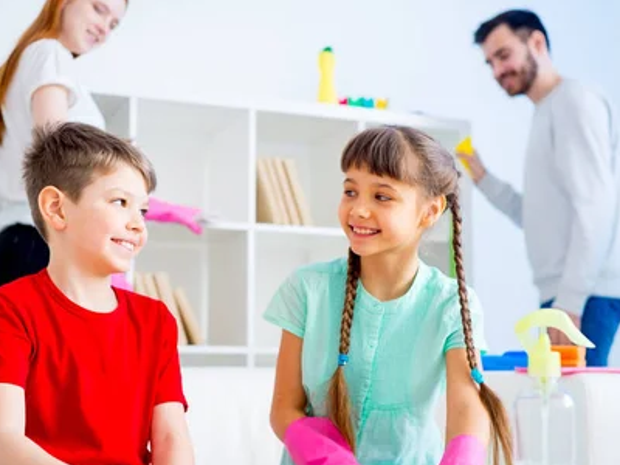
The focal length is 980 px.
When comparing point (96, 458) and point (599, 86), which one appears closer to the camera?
point (96, 458)

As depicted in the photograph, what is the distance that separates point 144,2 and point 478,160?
1.36 metres

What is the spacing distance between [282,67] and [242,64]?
0.53 feet

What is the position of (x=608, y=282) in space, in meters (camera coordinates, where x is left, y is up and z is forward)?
(-0.93, -0.16, 3.09)

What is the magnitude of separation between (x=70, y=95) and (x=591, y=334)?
171 cm

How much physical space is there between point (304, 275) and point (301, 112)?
188cm

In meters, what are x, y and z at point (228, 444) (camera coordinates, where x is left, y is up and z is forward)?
(0.16, -0.41, 1.88)

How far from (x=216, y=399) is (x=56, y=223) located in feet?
2.12

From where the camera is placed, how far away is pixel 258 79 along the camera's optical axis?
12.2 ft

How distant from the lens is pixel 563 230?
3.28 metres

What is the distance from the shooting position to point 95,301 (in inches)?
54.5

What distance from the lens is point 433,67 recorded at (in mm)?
4081

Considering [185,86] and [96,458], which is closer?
[96,458]

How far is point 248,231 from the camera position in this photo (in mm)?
3280

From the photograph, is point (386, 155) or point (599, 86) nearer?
point (386, 155)

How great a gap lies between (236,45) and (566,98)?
1269mm

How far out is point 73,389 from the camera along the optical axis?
131cm

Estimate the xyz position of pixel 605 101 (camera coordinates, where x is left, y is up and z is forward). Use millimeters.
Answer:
(-933, 414, 3146)

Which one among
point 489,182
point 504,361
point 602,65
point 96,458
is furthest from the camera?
point 602,65

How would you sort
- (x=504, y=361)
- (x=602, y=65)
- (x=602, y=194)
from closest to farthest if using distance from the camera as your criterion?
(x=504, y=361)
(x=602, y=194)
(x=602, y=65)

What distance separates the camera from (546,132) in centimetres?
321

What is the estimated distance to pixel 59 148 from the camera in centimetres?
143

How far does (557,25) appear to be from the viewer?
4359mm
